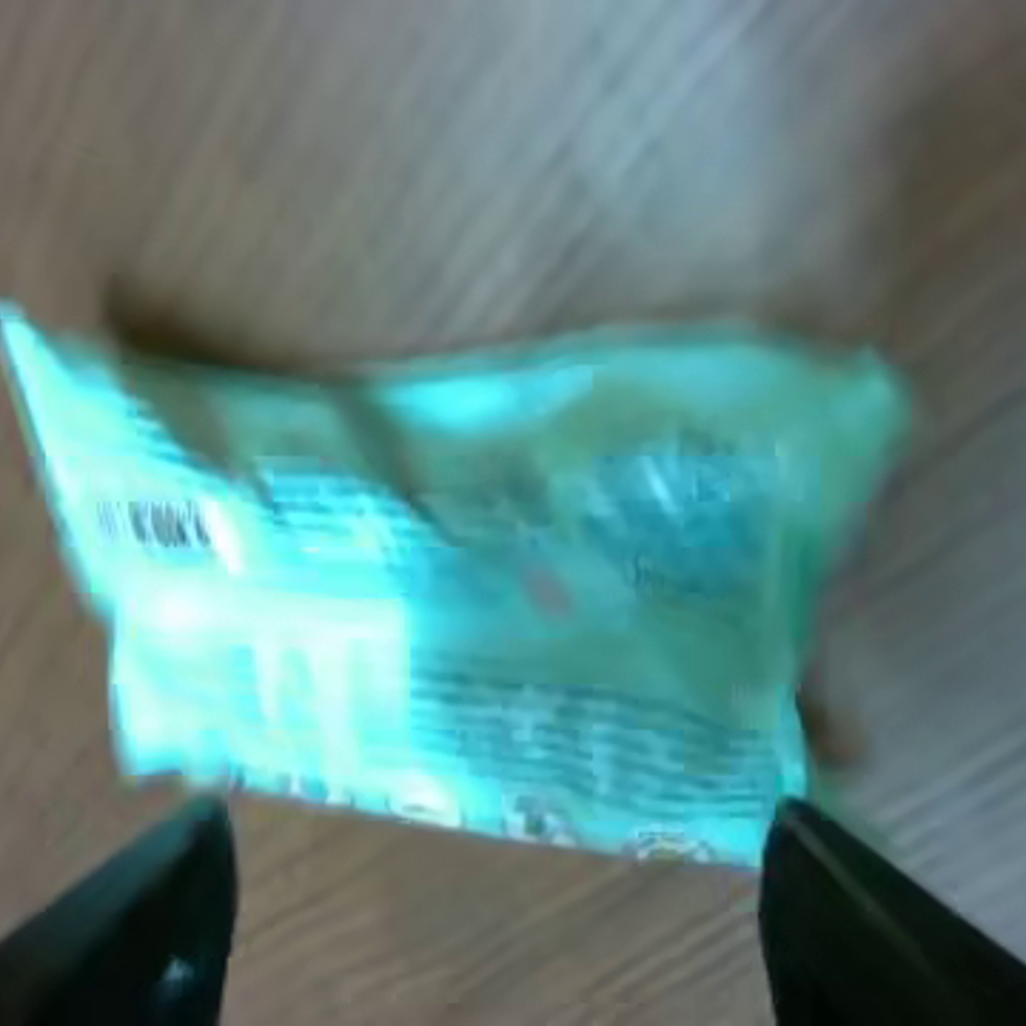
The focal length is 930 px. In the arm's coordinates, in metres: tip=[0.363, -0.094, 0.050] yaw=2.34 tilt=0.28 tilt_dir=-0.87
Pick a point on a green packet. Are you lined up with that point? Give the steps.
Green packet: pixel (454, 568)
Where the gripper would land: (581, 628)
Offset right in the image ≈ -0.019 m
Offset up in the image ≈ 0.007 m
Image right, in the arm's axes = (cos(yaw), sin(yaw)) = (cos(2.34), sin(2.34)) = (-0.696, 0.718)
Image up, in the arm's axes = (-sin(yaw), cos(yaw)) = (-0.718, -0.696)
Move = offset right × image right + offset up × image up = -0.019 × (-0.696, 0.718) + 0.007 × (-0.718, -0.696) = (0.008, -0.019) m
New position = tip + move = (0.363, -0.094) + (0.008, -0.019) = (0.371, -0.113) m
Length of the move = √(0.008² + (-0.019)²) = 0.021 m
Lined up (within 0.02 m)? 0.021 ≥ 0.02, so no
